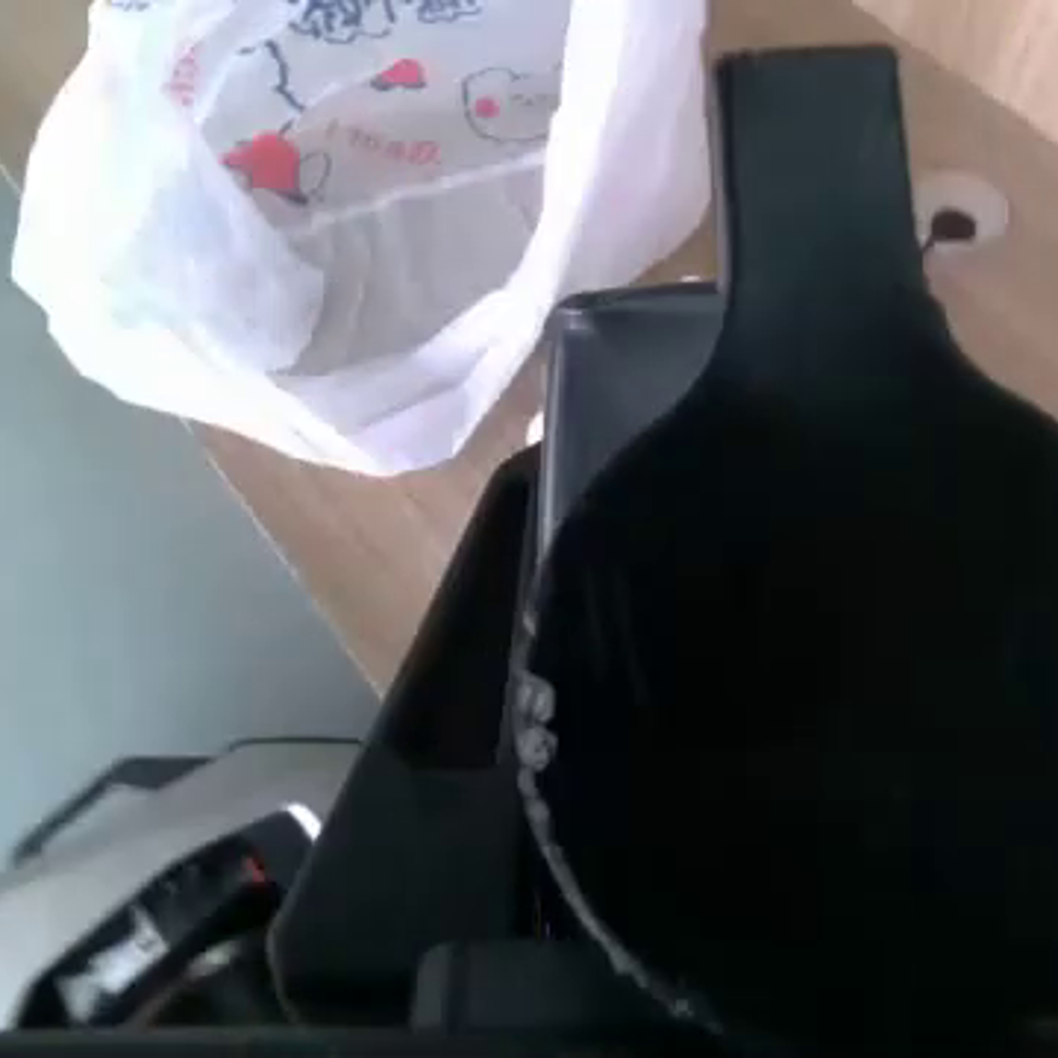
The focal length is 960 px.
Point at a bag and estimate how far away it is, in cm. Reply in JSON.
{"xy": [345, 174], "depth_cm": 55.4}
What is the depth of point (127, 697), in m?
1.17
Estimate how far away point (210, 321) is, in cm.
43.6
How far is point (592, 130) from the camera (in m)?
0.41
